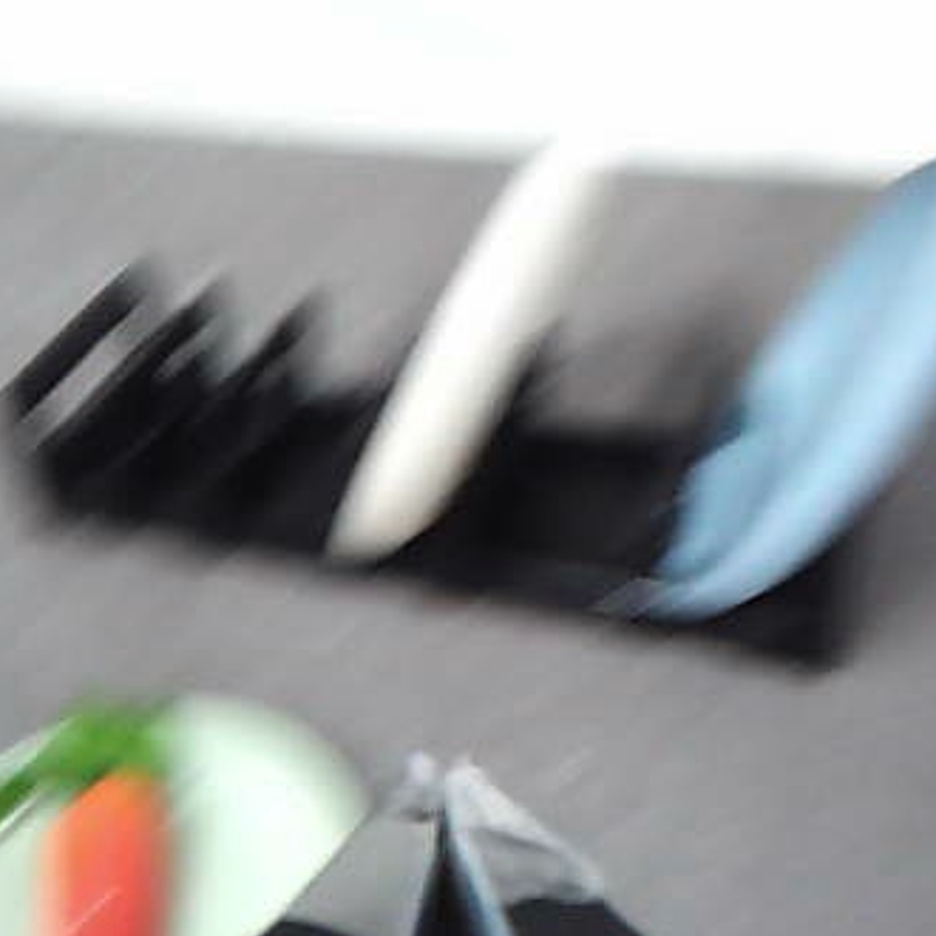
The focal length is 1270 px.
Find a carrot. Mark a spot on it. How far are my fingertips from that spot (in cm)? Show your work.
Where the fingertips would meet: pixel (444, 801), depth ~ 13.4 cm
Carrot: pixel (103, 877), depth ~ 45.6 cm
Forward = object depth - fingertip depth = 45.6 - 13.4 = 32.2 cm
Right of the fingertips ~ -12.1 cm
Down from the fingertips ~ 8.9 cm
Distance = sqrt(forward**2 + right**2 + down**2) = sqrt(32.2**2 + (-12.1)**2 + 8.9**2) = 35.5 cm
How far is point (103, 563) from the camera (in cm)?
62.8
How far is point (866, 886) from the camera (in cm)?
45.6
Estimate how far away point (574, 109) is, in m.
0.824
